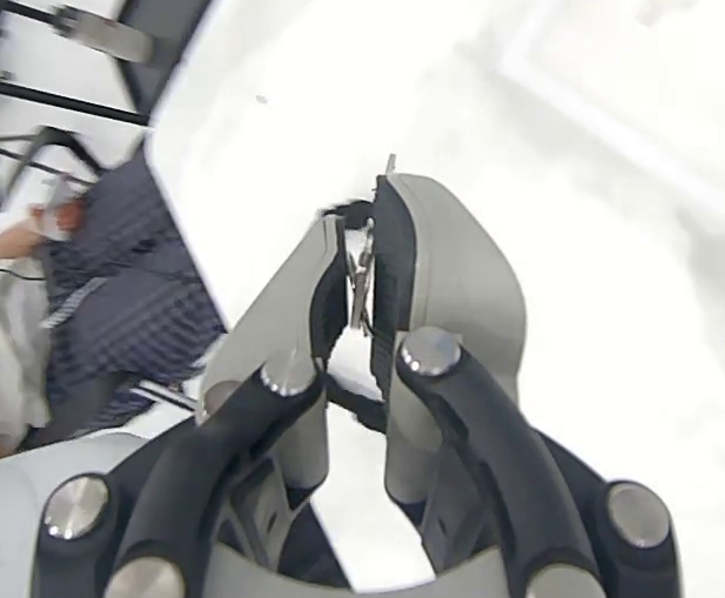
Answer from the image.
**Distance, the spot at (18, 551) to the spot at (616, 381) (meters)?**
0.478

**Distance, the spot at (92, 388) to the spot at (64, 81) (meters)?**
2.435

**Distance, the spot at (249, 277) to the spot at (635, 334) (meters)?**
0.402

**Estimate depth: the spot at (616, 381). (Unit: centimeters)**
36.9

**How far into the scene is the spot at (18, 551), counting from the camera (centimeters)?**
47.2

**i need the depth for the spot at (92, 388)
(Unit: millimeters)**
862

